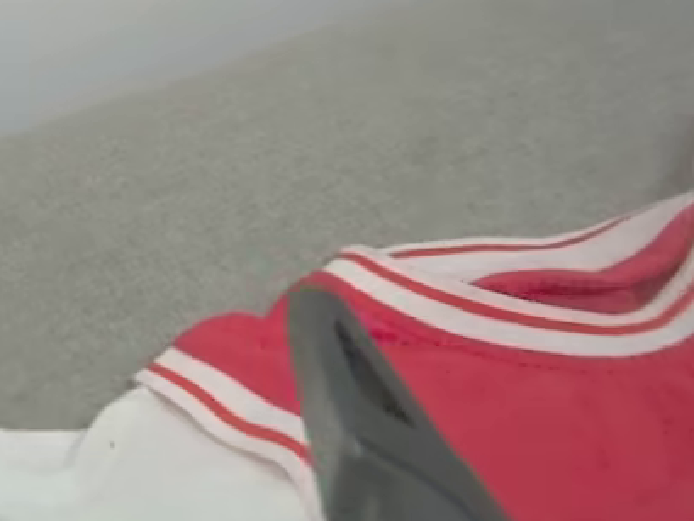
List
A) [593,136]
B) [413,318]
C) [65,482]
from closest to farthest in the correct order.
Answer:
[65,482], [413,318], [593,136]

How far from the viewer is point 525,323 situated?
10.74 inches

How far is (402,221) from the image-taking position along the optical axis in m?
0.316

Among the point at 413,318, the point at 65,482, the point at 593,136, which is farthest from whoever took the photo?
the point at 593,136

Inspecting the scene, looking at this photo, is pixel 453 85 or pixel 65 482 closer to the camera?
pixel 65 482

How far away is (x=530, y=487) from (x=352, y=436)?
167 mm

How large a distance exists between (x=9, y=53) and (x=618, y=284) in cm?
35.0

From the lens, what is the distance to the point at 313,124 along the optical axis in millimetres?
353

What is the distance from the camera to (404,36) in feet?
1.322

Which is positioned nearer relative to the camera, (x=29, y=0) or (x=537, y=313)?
(x=537, y=313)

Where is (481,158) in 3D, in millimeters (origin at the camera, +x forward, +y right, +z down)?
(344, 49, -40)

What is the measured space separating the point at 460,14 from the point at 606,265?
6.78 inches

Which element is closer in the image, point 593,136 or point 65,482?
point 65,482

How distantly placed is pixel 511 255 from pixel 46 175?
0.176 meters

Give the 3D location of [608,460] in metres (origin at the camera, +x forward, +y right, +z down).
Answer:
(0.248, 0.066, 0.052)

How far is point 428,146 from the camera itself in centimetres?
34.7

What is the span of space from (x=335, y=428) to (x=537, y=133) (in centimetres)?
28.9

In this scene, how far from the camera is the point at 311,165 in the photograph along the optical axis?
0.335 metres

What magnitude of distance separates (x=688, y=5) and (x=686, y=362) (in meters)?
0.227

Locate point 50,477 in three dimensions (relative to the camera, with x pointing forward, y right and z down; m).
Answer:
(0.196, -0.071, 0.053)

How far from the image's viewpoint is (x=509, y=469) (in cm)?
24.2

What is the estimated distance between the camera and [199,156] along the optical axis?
1.097ft

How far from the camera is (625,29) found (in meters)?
0.416
